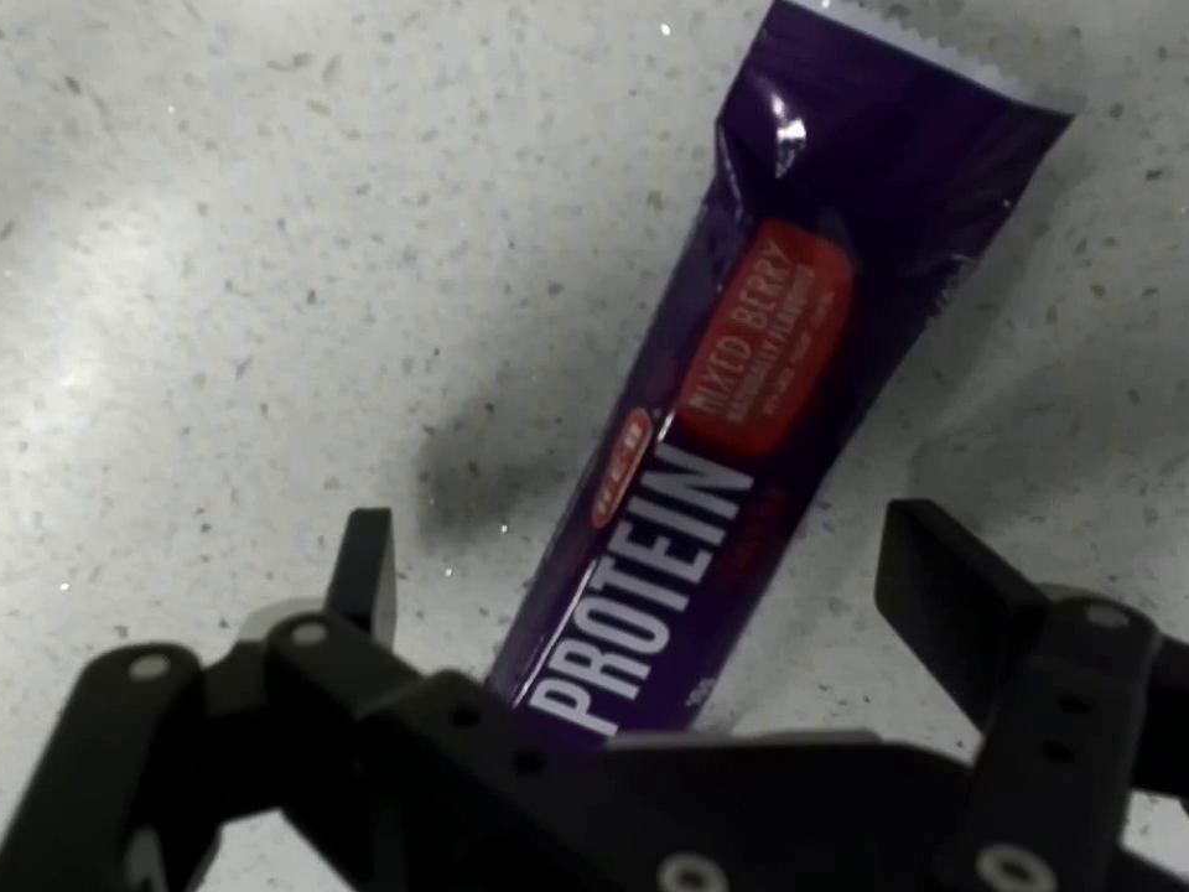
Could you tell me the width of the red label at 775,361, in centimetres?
2.0 cm.
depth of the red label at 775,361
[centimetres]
14.2 cm.
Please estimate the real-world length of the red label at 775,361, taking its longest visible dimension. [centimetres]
3.6 cm.
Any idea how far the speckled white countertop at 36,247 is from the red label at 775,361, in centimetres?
12.7 cm.
